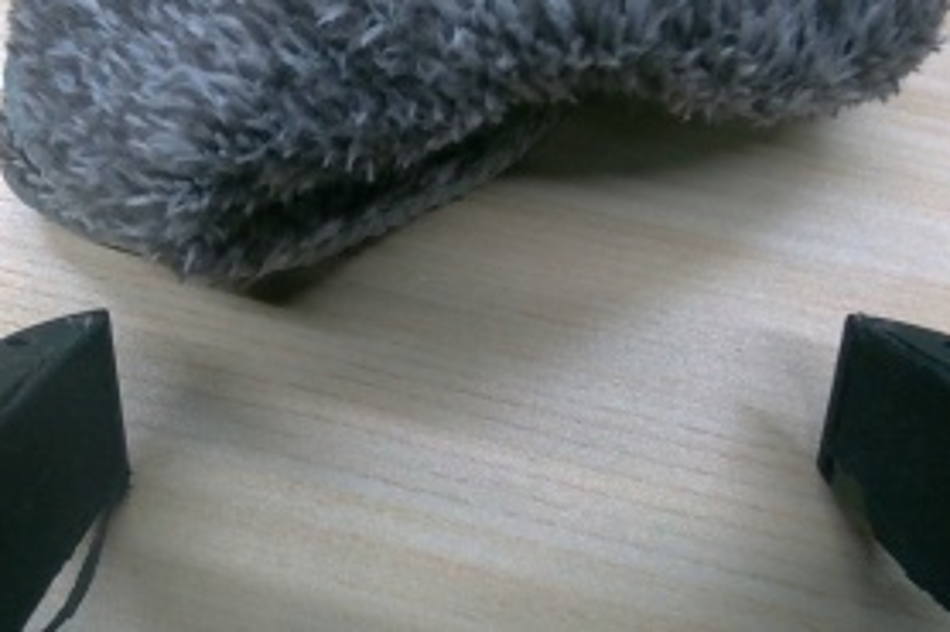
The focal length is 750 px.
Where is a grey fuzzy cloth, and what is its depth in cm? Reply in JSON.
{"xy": [452, 56], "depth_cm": 7.8}
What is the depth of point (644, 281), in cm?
11.1
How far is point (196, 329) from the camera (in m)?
0.11
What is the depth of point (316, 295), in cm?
11.0
